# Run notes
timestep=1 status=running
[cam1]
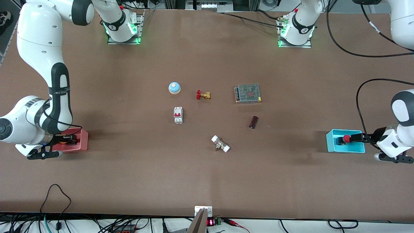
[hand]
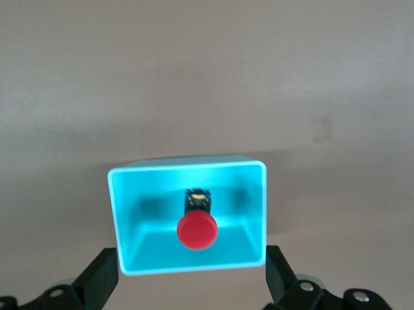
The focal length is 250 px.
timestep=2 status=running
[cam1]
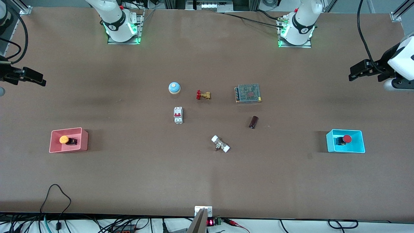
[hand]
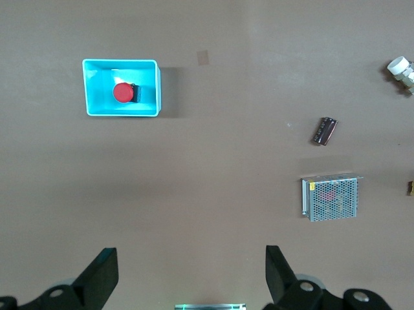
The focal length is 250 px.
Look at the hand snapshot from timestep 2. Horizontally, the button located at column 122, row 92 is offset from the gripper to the left.
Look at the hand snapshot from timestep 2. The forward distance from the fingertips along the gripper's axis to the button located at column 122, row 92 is 33.3 centimetres.
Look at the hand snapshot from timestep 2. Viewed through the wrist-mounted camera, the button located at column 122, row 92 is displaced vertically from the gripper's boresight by 16.1 centimetres up.
